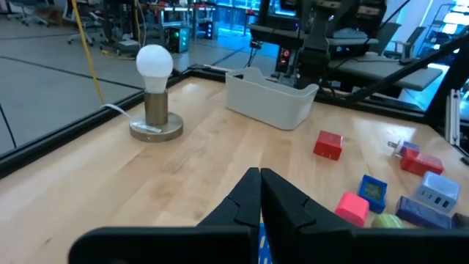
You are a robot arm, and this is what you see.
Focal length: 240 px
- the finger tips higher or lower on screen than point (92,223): Higher
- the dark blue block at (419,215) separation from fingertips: 32.0 cm
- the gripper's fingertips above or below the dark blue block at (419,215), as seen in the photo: Above
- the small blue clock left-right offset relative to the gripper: Right: 19.4 cm
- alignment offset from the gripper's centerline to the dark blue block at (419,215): Right: 23.2 cm, down: 15.1 cm
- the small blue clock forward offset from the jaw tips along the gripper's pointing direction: 21.0 cm
